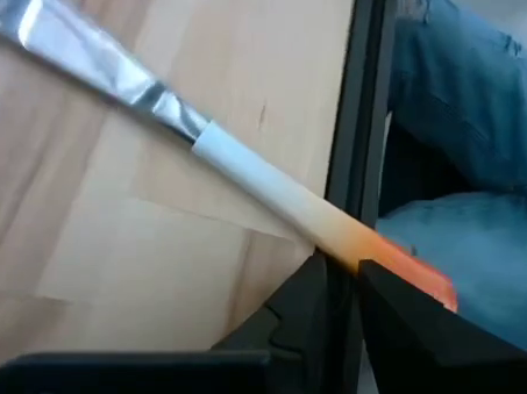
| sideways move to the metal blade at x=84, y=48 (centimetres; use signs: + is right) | -6 |
